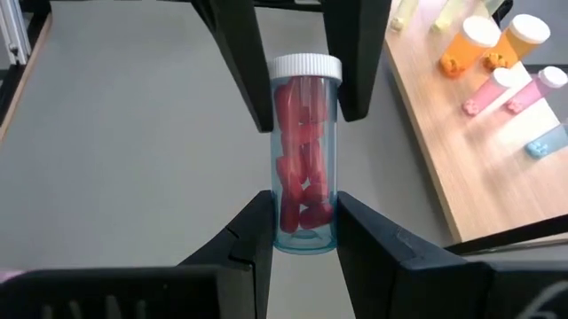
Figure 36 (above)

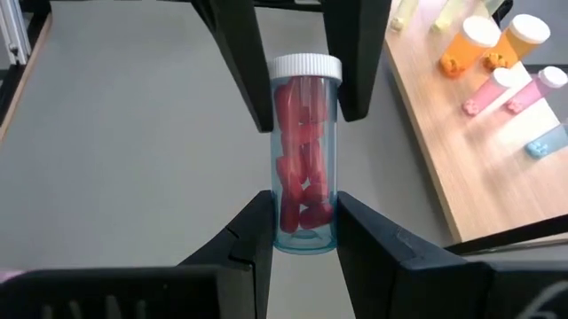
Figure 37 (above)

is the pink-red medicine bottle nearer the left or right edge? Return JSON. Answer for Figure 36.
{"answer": "right"}
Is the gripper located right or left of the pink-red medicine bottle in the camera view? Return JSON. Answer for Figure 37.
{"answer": "left"}
